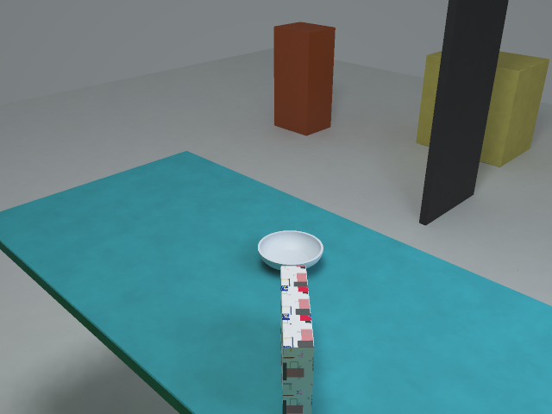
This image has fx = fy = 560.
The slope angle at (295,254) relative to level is 1 deg.
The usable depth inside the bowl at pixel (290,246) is 0.031 m.
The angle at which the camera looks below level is 27 deg.
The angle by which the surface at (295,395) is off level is 90 deg.
